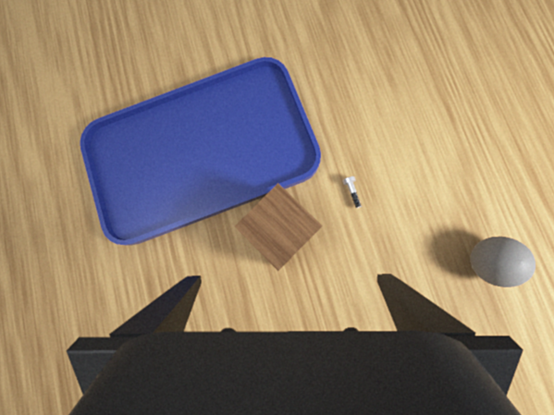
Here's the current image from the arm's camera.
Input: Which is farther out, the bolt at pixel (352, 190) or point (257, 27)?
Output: When the bolt at pixel (352, 190) and point (257, 27) are compared by camera distance, the farther is point (257, 27).
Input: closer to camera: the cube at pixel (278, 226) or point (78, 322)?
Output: The cube at pixel (278, 226) and point (78, 322) differ in depth, and the closer of them is the cube at pixel (278, 226).
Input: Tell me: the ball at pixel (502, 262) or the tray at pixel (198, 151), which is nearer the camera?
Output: Of the ball at pixel (502, 262) and the tray at pixel (198, 151), the camera is closer to the ball.
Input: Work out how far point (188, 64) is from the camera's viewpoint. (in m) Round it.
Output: The depth at point (188, 64) is 0.28m.
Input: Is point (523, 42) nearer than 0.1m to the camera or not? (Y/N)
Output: N
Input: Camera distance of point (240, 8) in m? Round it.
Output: Point (240, 8) has a depth from the camera of 0.28m.
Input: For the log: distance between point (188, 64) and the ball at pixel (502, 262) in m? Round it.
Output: The estimated distance from the ball at pixel (502, 262) to point (188, 64) is 0.33m.
